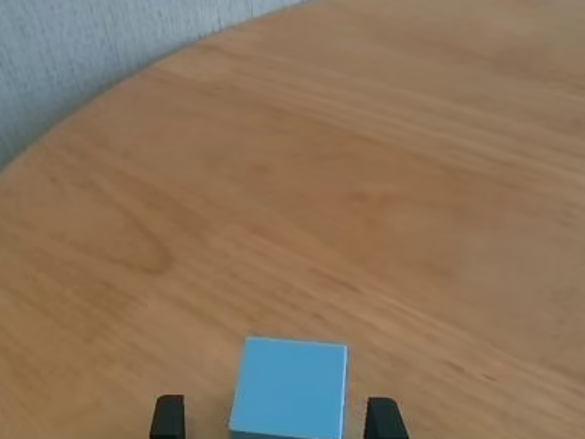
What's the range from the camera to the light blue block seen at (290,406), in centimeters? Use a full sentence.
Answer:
The distance between the lens and the light blue block seen at (290,406) is 15.7 cm.
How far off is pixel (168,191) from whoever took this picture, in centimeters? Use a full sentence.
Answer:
Pixel (168,191) lies at roughly 26.4 cm from the camera.
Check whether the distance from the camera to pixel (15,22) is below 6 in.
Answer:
No
